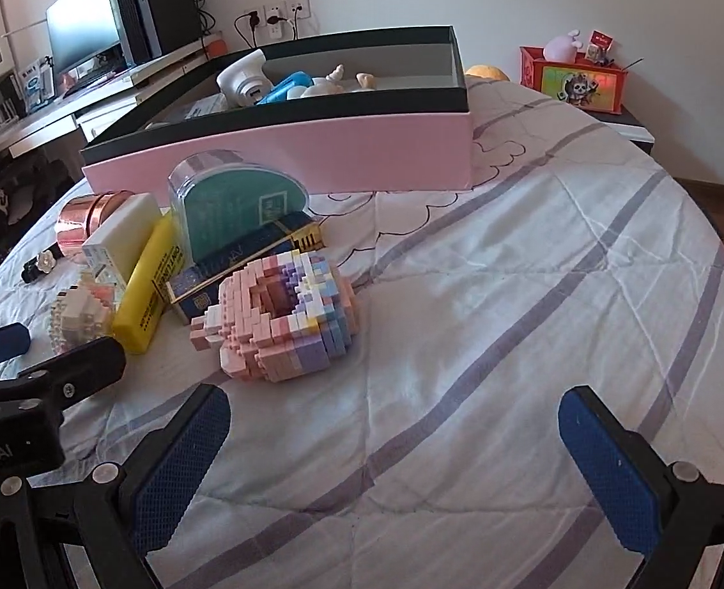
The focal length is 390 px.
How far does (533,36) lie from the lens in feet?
3.446

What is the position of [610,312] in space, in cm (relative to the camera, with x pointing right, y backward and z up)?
(9.9, -13.5, -0.8)

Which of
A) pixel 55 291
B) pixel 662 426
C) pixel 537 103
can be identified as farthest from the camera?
pixel 537 103

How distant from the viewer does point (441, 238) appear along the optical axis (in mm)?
180

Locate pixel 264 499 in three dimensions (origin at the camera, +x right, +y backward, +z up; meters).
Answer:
(-0.031, -0.109, -0.064)

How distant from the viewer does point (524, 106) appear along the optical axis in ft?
0.933

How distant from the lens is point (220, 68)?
38.8 centimetres

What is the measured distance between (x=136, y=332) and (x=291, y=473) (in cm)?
9.5

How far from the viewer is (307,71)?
0.382 m

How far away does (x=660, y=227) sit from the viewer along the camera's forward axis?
6.37 inches

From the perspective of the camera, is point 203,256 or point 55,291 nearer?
point 203,256

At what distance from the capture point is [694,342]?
115mm

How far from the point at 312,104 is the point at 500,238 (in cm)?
11.9

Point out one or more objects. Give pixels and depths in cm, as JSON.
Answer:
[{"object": "red holder", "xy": [575, 86], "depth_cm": 96.6}, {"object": "pink box", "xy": [334, 147], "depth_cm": 20.5}]

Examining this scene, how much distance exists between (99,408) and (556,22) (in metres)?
1.507

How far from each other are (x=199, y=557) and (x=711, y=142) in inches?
77.77

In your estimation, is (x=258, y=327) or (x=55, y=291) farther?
(x=55, y=291)

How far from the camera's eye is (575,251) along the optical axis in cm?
16.1
